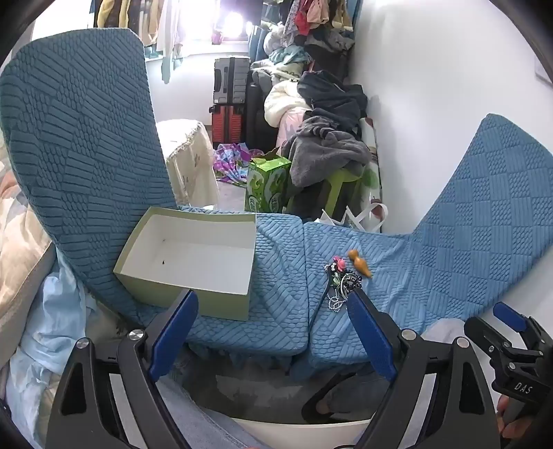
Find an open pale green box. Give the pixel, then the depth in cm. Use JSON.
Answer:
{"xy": [193, 256], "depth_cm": 46.5}

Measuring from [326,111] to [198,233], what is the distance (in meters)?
0.852

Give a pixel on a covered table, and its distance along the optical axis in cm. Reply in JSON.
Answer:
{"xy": [186, 159], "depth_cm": 69.0}

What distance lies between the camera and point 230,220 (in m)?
0.423

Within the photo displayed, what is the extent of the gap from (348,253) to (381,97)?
3.080ft

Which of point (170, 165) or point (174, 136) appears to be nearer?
point (170, 165)

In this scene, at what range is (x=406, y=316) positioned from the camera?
407 mm

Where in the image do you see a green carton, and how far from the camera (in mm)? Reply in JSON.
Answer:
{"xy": [266, 186], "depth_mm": 959}

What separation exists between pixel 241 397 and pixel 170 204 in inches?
26.55

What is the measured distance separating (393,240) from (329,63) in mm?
1324

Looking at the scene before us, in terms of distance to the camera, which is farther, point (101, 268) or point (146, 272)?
point (146, 272)

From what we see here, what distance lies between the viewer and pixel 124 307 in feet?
1.041

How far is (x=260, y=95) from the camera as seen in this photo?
1.332m

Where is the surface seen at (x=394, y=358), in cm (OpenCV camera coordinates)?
(4.7, 4.9, 6.1)

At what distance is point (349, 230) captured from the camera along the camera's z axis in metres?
0.582

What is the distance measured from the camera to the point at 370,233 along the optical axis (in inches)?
23.46

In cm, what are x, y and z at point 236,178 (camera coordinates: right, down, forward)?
(-23.8, -36.1, 140.2)

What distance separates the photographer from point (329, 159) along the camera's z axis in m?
0.761

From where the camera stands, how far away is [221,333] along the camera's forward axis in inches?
13.84
